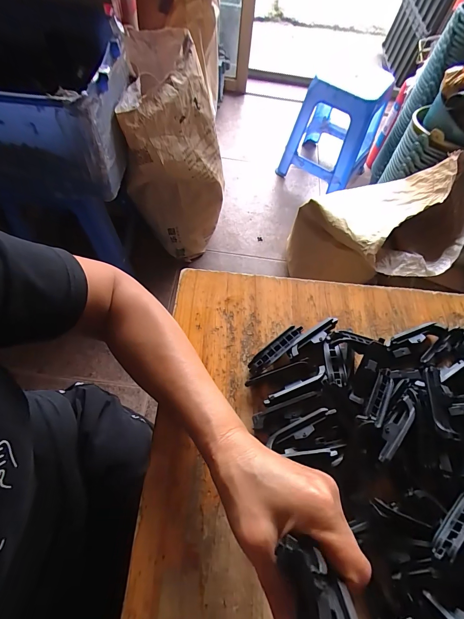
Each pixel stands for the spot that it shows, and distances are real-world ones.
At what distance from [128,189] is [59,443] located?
858 millimetres

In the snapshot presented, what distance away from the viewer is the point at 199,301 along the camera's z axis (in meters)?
0.369

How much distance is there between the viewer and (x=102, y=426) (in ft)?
1.289

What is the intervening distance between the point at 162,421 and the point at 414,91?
1.545m

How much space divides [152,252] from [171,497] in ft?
3.599

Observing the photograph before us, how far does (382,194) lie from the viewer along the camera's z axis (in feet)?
3.440

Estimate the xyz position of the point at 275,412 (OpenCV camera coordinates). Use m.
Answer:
(0.042, 0.100, 0.301)

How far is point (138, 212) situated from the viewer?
3.599 feet

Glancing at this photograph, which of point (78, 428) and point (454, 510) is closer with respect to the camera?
point (454, 510)

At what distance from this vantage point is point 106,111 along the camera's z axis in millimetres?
691

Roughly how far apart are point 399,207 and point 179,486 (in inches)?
40.53

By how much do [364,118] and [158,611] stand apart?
5.225 ft

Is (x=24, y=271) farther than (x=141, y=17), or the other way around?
(x=141, y=17)

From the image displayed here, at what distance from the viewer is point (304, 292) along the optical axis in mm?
386

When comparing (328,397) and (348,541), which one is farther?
(328,397)

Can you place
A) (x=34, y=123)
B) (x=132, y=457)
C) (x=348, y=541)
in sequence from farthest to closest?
(x=34, y=123), (x=132, y=457), (x=348, y=541)

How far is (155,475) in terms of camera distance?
0.281 metres

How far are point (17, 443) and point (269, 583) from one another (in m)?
0.201

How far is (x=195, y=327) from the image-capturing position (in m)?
0.353

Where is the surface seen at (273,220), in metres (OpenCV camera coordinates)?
(0.196, -0.416, 1.458)

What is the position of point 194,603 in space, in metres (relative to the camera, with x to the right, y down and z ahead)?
(-0.029, 0.231, 0.244)

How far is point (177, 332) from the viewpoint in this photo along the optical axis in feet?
0.972

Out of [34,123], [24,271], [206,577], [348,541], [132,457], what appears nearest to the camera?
[348,541]
